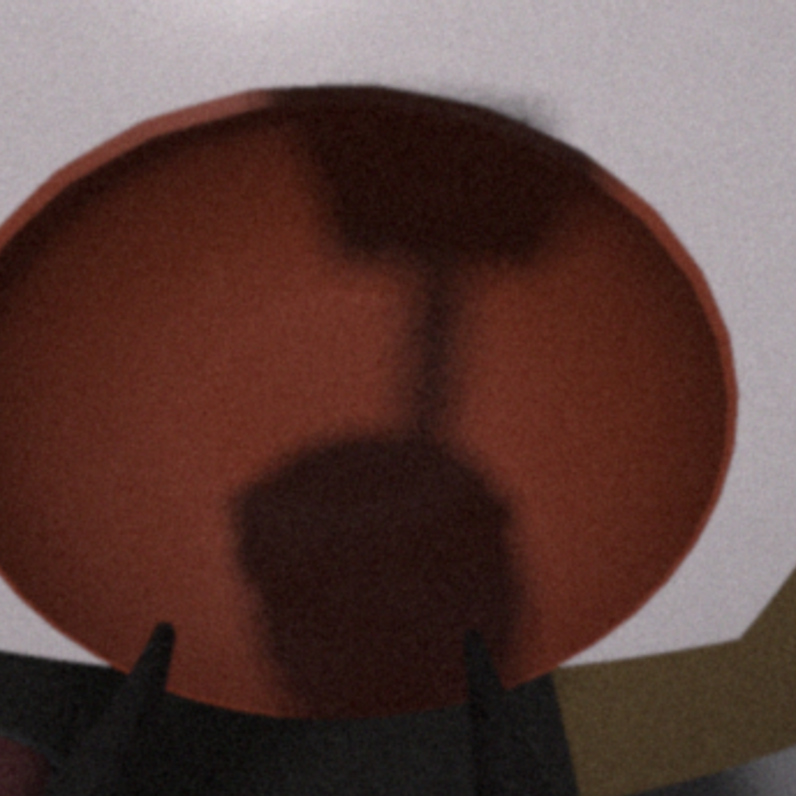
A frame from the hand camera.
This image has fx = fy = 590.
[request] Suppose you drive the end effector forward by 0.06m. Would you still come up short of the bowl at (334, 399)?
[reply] Yes
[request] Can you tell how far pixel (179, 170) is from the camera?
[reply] Estimated at 0.102m.
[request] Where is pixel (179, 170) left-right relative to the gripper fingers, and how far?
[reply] Roughly 0.026m to the left.
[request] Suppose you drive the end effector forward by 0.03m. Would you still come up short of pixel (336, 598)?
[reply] Yes
